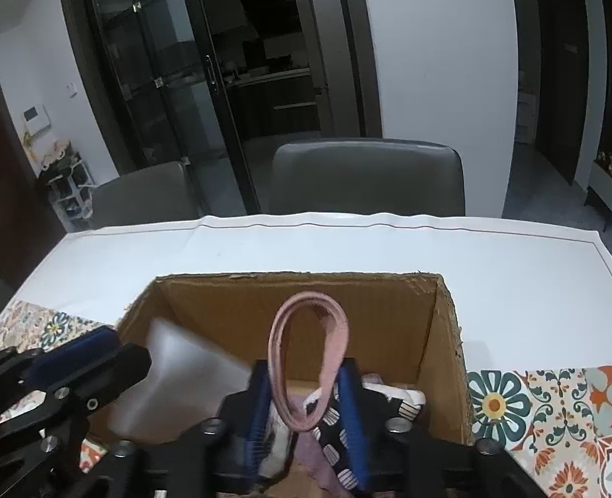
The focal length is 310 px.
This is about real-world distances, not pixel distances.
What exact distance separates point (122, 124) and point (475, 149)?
188.2 cm

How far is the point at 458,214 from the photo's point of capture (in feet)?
1.57

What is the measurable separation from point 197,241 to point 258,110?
9.747 ft

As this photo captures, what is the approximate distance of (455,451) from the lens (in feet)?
0.21

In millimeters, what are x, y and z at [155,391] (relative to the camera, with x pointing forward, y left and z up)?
(131, 78, -72)

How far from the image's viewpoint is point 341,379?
0.353ft

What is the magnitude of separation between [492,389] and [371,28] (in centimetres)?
118.2

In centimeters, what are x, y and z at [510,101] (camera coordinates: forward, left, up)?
(91.4, -80.9, 62.3)

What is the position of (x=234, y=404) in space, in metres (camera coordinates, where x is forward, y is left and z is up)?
(0.091, 0.024, -0.052)

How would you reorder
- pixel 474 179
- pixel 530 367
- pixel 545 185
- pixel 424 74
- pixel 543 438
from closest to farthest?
pixel 543 438
pixel 530 367
pixel 424 74
pixel 474 179
pixel 545 185

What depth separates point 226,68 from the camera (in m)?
3.06

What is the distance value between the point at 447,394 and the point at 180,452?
140 millimetres

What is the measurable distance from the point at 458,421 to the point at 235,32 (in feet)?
12.54

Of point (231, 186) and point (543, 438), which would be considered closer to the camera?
point (543, 438)

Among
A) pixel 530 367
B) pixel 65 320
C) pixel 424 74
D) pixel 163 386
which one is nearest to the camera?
pixel 163 386

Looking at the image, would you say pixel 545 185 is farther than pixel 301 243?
Yes

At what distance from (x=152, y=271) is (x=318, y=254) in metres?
0.30

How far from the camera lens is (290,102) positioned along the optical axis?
2970 mm

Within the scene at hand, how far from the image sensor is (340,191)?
546 millimetres

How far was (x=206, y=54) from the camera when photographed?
3.842 feet

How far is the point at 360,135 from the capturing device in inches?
52.05

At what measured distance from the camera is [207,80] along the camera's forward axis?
1255 millimetres
